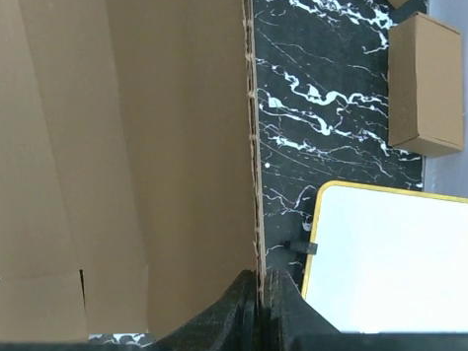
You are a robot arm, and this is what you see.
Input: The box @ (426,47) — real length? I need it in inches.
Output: 7.6 in
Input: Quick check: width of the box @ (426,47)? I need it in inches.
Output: 4.3 in
